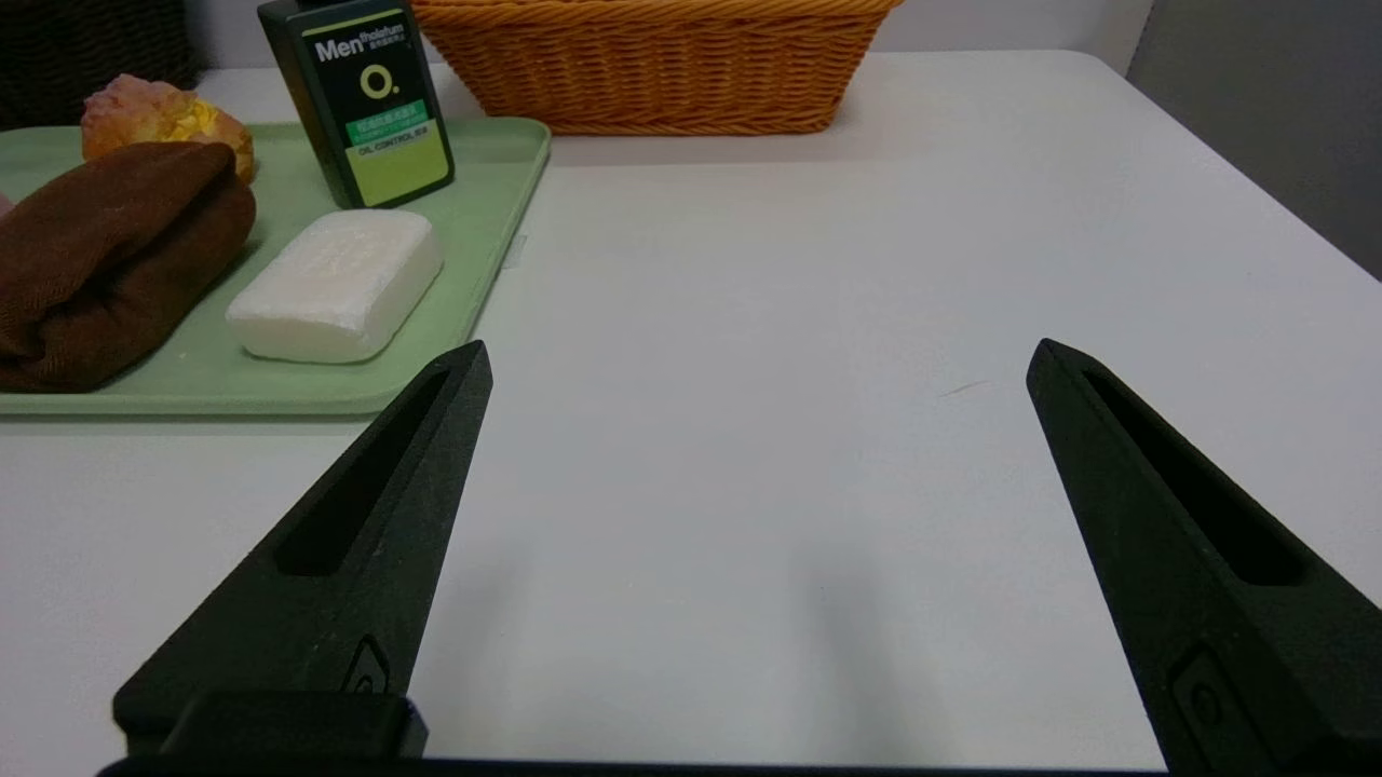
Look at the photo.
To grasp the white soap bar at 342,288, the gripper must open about 8.7 cm.
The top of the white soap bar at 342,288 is 3.0 cm above the table.
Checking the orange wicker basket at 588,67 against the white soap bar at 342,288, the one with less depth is the white soap bar.
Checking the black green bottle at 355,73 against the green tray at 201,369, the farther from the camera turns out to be the black green bottle.
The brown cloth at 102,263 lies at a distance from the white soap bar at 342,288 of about 8.7 cm.
